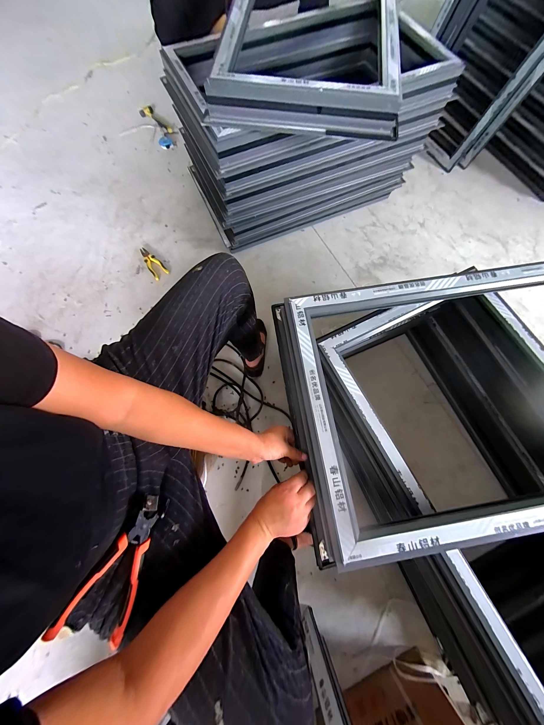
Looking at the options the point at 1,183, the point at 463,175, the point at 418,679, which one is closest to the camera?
the point at 418,679

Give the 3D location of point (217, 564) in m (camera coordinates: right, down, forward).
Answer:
(-0.082, 0.300, 0.341)

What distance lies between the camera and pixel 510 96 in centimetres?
101.1

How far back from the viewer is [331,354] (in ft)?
1.795

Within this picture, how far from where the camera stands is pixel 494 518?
0.379m

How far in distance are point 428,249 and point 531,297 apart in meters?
0.489

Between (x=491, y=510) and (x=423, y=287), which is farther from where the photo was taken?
(x=423, y=287)

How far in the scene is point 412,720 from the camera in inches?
22.10

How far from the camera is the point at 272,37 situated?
0.820 m

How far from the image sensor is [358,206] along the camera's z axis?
3.797ft

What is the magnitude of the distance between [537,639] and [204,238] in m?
1.675

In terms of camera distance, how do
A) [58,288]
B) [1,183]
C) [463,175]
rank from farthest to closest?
[463,175] > [1,183] > [58,288]

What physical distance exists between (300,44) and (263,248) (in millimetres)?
723

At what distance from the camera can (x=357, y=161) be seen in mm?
903

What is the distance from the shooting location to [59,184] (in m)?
1.147

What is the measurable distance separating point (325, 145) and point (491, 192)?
108.0cm

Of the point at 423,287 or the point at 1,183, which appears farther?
the point at 1,183

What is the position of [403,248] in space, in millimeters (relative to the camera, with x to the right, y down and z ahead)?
(636, -551, 1106)

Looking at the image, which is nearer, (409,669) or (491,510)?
(491,510)

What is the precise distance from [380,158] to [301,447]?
46.44 inches

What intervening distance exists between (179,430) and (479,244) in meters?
1.544

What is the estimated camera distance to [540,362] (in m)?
0.541

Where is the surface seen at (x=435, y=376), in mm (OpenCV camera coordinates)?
(684, 60, 957)
